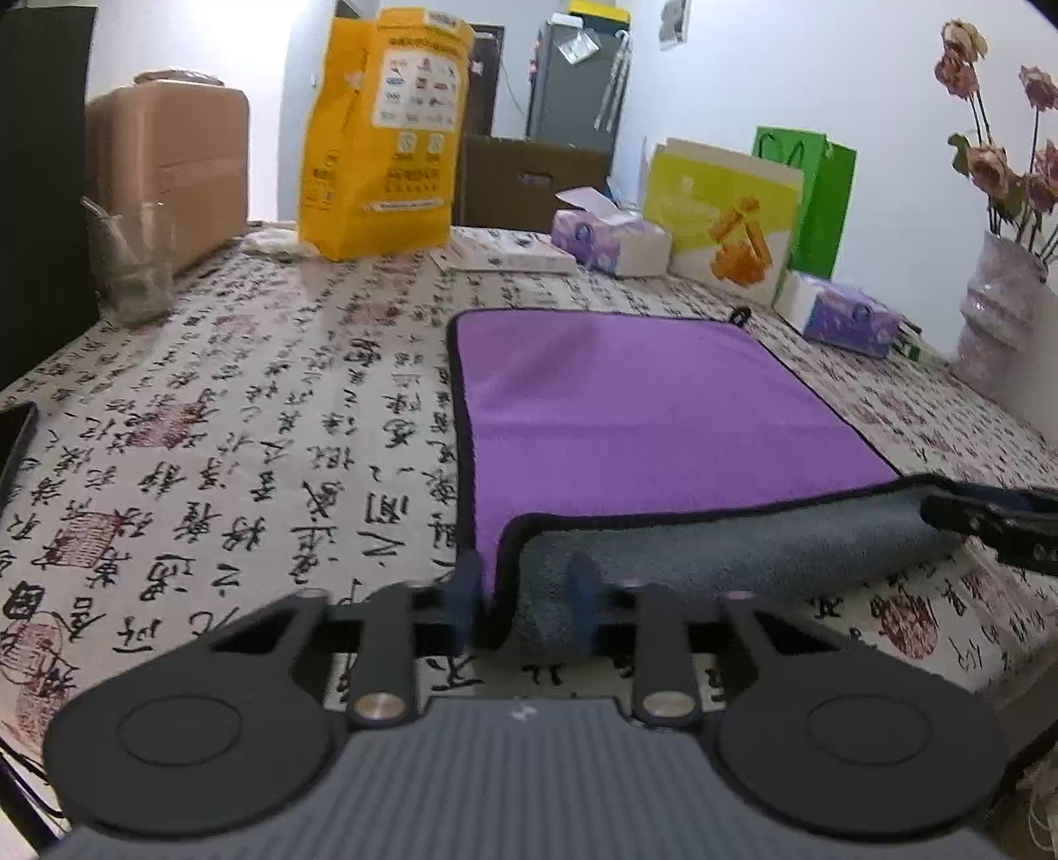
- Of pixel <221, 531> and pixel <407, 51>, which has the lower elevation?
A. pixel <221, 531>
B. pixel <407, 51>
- A.
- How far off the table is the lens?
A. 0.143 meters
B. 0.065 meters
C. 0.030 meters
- A.
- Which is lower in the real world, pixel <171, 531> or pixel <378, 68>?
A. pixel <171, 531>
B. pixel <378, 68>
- A.
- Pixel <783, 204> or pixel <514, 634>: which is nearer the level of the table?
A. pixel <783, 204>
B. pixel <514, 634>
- B.
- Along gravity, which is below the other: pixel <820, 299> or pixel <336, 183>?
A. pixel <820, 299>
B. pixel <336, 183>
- A.
